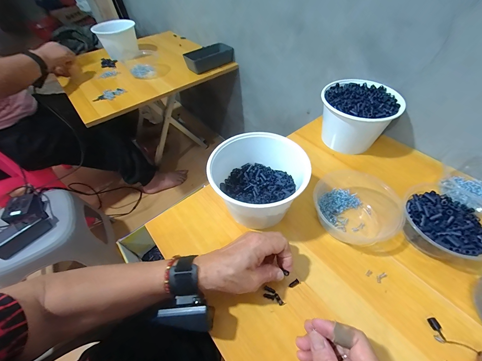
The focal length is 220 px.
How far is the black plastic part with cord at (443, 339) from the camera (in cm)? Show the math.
Opposite edges: (427, 318), (480, 355)
Real span: about 8.7 cm
Span in pixels = sqrt((480 - 427)^2 + (355 - 318)^2) = 65 px
Distance from the camera = focal length * real span / span in pixels = 220 * 8.7 / 65 = 29.4 cm
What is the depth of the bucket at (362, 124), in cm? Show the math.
Opposite edges: (322, 110), (405, 110)
Real span: about 19.9 cm
Span in pixels = 405 - 322 = 83 px
Distance from the camera = focal length * real span / span in pixels = 220 * 19.9 / 83 = 52.7 cm
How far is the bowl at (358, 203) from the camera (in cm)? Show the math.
Opposite edges: (315, 207), (403, 207)
Real span: about 16.4 cm
Span in pixels = 403 - 315 = 88 px
Distance from the camera = focal length * real span / span in pixels = 220 * 16.4 / 88 = 41.0 cm
